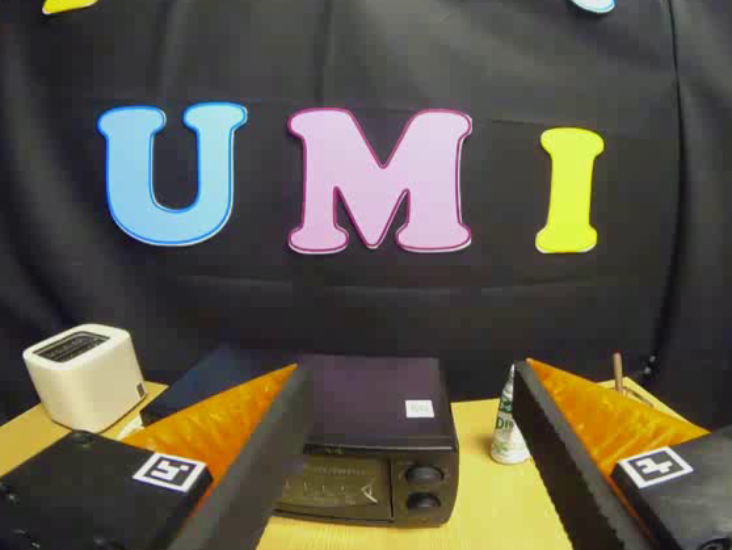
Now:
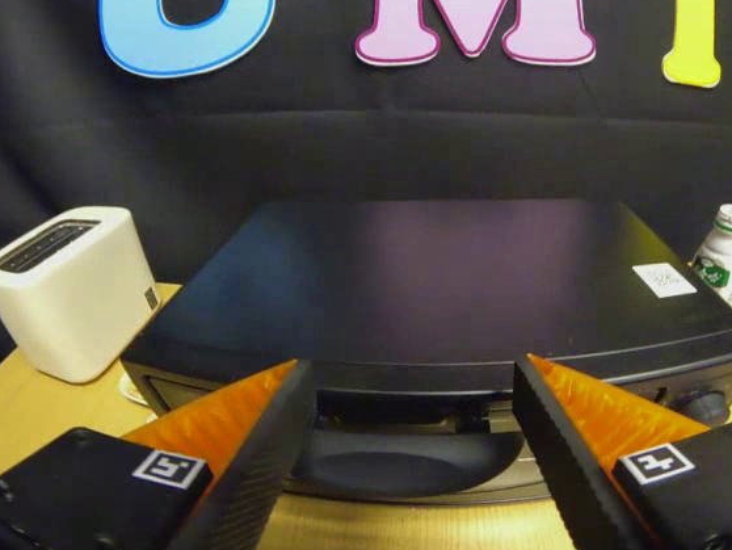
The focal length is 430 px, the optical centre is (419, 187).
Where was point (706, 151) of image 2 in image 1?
[580, 302]
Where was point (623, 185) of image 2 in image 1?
[502, 335]
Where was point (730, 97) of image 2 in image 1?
[608, 252]
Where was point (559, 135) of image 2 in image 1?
[442, 301]
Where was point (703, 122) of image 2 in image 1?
[577, 279]
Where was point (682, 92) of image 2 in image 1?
[556, 259]
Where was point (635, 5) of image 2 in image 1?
[512, 192]
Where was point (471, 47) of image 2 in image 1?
[372, 241]
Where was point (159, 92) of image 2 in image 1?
[150, 250]
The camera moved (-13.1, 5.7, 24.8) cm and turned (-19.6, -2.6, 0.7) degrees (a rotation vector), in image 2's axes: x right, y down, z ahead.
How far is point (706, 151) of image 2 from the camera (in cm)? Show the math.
Match in image 1: (580, 302)
Lens distortion: too large to triangulate
Estimated depth ~ 70.4 cm
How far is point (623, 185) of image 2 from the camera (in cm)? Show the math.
Match in image 1: (502, 335)
Lens distortion: too large to triangulate
Estimated depth ~ 69.0 cm
